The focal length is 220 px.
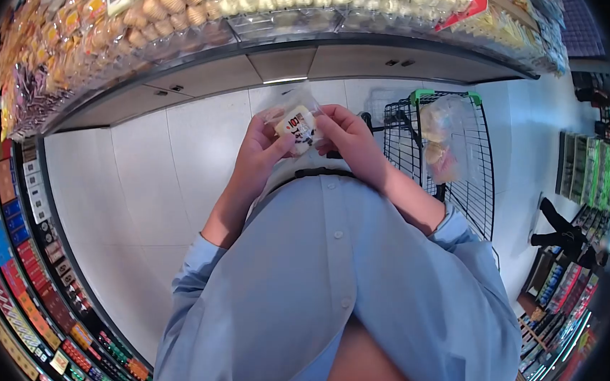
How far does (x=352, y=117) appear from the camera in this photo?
32.3 centimetres

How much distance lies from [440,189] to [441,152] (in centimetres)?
31.7

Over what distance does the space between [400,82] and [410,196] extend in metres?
1.250

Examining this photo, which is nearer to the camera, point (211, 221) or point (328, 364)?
point (328, 364)

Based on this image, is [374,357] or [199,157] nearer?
[374,357]

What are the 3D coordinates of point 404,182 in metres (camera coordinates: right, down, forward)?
(0.158, -0.012, 0.325)

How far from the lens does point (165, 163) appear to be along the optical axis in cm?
129.4

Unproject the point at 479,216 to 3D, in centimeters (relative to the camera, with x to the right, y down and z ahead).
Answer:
(81.7, 13.2, 78.3)

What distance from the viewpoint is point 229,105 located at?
126.7 cm

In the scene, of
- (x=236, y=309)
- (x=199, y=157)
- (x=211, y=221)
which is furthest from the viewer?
(x=199, y=157)

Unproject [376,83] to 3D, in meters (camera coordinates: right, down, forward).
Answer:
(0.460, -0.675, 1.230)

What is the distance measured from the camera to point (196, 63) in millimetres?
715

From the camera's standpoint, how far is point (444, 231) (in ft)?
1.020

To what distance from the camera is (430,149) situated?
0.876 m

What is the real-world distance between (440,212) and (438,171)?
2.316 feet

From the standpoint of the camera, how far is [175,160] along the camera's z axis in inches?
50.71

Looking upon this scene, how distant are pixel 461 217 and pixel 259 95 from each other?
1.266 m

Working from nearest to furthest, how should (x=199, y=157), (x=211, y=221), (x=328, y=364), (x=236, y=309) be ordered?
(x=328, y=364) < (x=236, y=309) < (x=211, y=221) < (x=199, y=157)

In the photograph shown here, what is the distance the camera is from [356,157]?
1.065 ft

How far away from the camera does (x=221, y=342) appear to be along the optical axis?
0.169 m

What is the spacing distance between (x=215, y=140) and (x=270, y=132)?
112.7 cm

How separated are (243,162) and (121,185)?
1.679 metres
